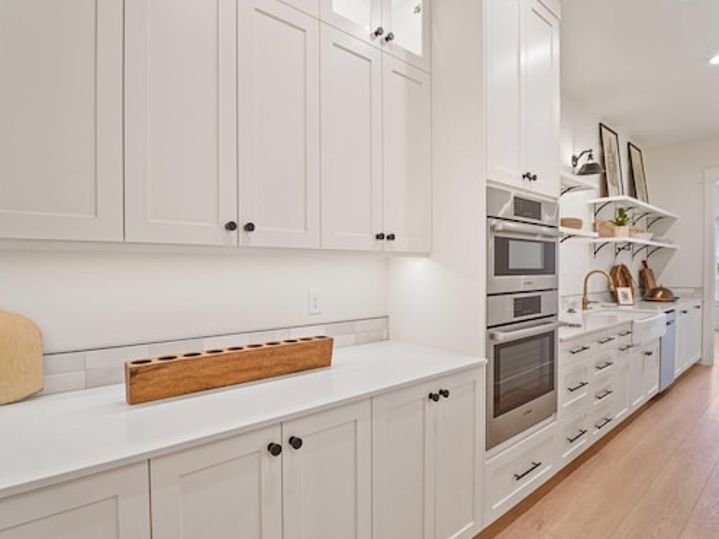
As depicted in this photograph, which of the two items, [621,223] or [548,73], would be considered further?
[621,223]

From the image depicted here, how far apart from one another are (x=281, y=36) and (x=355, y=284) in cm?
116

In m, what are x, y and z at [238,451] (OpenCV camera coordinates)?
(-0.32, 0.48, 1.06)

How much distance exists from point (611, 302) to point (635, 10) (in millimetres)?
2974

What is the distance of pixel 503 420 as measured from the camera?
6.27 ft

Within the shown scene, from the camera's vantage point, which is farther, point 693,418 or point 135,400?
point 693,418

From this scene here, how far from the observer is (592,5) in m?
2.40

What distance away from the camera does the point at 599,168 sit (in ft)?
10.1

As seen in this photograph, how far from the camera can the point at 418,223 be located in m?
1.93

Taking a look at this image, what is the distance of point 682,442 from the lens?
2.94m

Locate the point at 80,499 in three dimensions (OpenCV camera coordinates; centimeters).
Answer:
(-59, 49, 86)

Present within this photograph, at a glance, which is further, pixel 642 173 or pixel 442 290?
pixel 642 173

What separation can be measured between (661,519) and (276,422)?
7.19ft

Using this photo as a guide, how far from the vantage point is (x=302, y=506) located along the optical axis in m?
1.20

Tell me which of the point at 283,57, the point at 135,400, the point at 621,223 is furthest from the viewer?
the point at 621,223

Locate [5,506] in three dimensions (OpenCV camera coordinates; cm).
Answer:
(-69, 46, 78)

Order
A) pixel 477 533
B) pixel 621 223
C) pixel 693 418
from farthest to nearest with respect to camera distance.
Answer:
pixel 621 223, pixel 693 418, pixel 477 533

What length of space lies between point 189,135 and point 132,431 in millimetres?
881

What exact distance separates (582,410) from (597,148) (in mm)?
2929

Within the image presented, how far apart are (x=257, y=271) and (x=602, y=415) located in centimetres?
257

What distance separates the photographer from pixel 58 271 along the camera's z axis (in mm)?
1313

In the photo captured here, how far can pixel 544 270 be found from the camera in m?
2.16

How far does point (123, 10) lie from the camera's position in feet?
3.74
